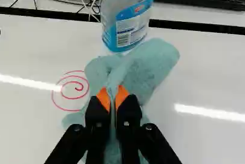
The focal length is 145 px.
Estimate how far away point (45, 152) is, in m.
0.222
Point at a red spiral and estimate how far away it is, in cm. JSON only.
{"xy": [72, 91], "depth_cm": 28.4}
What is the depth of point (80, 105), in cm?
26.8
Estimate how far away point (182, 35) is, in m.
0.363
